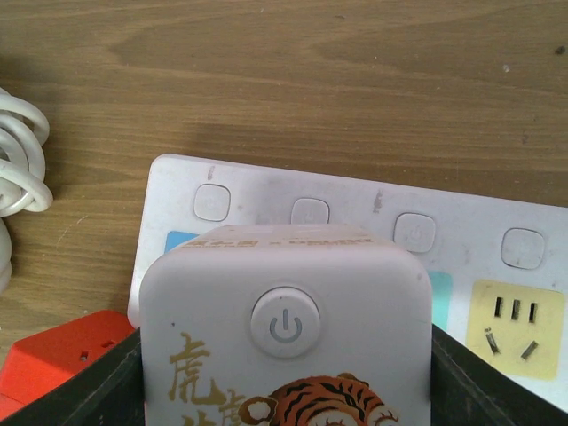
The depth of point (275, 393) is 6.5cm.
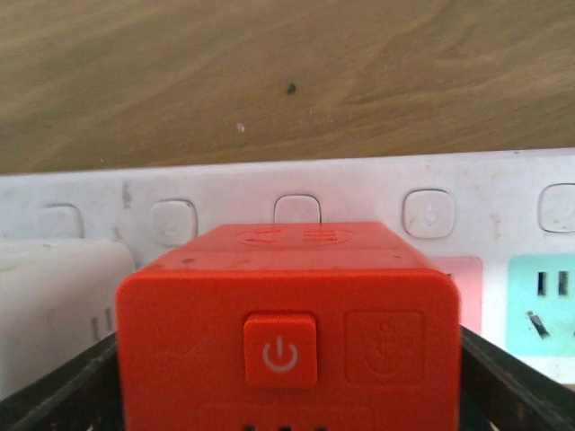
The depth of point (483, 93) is 13.3cm.
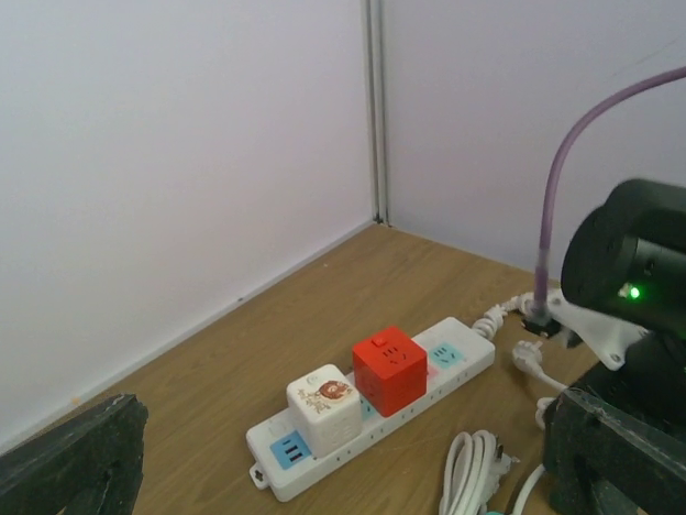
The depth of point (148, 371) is 57.5cm.
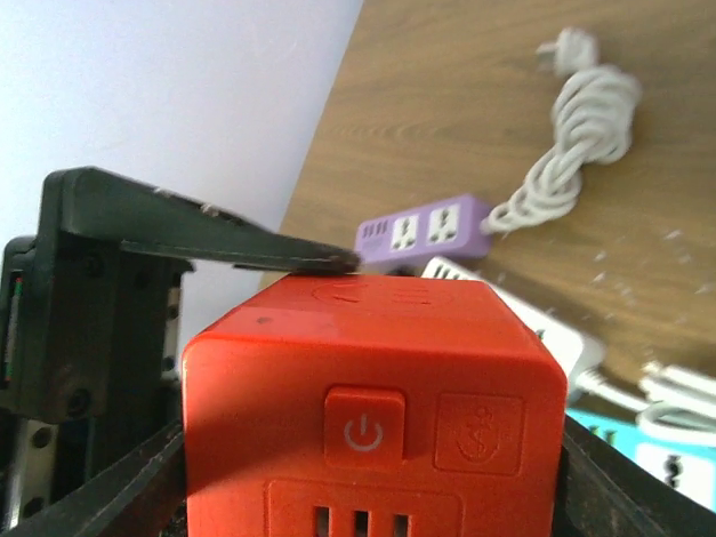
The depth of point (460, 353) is 6.2cm.
